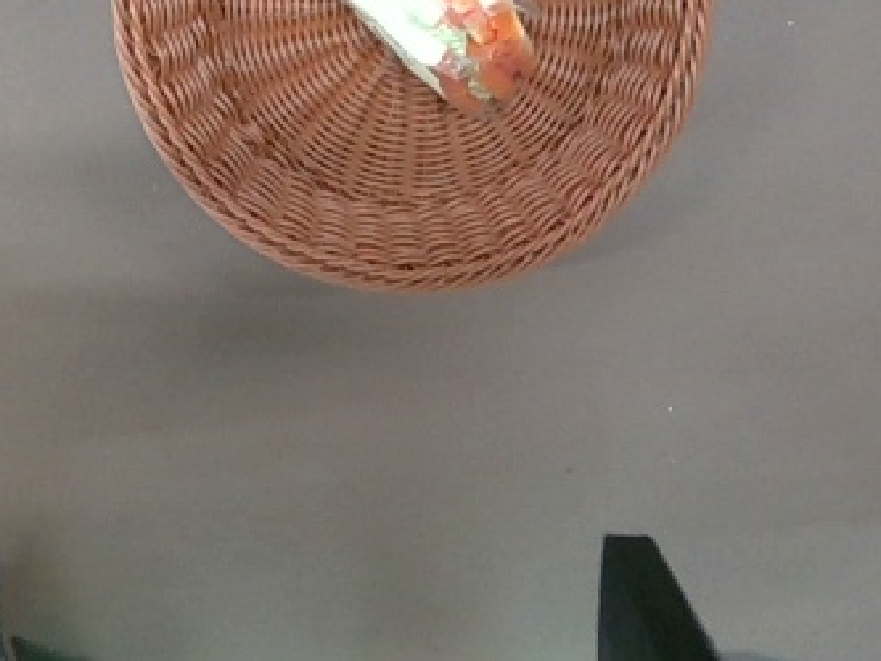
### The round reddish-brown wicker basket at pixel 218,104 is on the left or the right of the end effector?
left

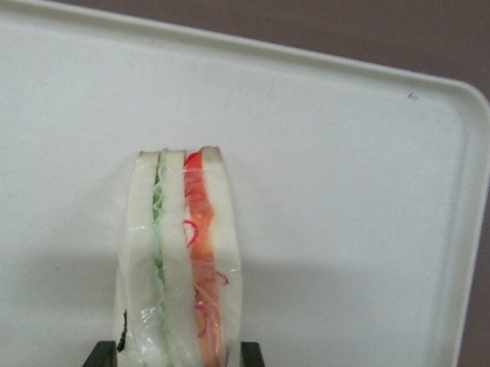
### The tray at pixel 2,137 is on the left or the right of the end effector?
left

